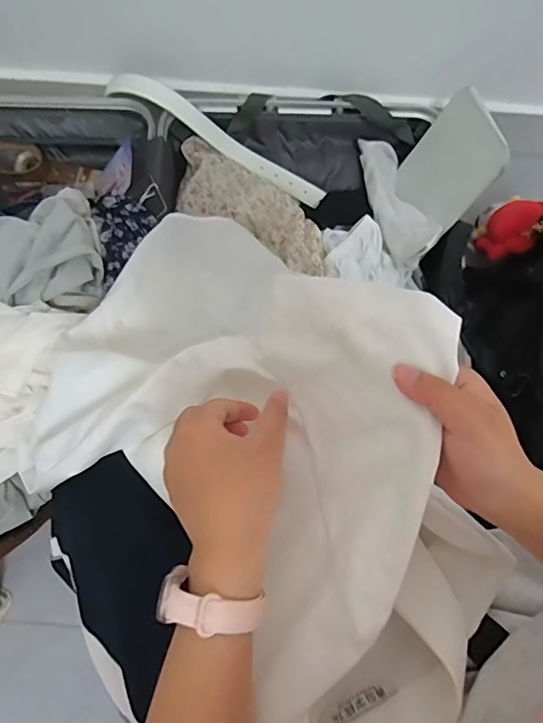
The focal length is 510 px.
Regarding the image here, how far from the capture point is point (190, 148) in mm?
729

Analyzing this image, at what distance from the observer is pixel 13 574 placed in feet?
2.263

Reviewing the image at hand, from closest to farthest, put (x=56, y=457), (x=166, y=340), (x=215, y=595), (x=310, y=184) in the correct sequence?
(x=215, y=595) < (x=56, y=457) < (x=166, y=340) < (x=310, y=184)

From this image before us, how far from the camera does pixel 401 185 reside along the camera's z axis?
2.456ft

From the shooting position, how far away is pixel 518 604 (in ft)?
1.262

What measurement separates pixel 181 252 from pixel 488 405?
1.434 ft

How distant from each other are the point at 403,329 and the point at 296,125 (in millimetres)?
550

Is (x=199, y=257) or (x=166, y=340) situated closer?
(x=166, y=340)

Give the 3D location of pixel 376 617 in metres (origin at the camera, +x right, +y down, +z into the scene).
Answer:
(0.060, 0.147, 0.291)

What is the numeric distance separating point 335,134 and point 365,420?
578mm

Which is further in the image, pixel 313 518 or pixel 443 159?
pixel 443 159

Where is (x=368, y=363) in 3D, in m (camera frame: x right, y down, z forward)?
(0.060, 0.001, 0.319)

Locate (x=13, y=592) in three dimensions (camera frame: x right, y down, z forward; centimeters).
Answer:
(-34.9, 31.2, 68.8)

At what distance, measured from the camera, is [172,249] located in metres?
0.622

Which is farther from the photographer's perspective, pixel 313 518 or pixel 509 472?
pixel 313 518

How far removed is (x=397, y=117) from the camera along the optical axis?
704 mm

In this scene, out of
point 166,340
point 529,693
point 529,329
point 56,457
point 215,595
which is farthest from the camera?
point 529,329

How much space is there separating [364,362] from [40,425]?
0.337 metres

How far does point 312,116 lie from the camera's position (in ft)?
2.335

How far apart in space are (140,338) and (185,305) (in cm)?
6.6

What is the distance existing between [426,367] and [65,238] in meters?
0.453

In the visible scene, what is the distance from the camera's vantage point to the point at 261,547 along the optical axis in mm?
304

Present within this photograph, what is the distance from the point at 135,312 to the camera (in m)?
0.577
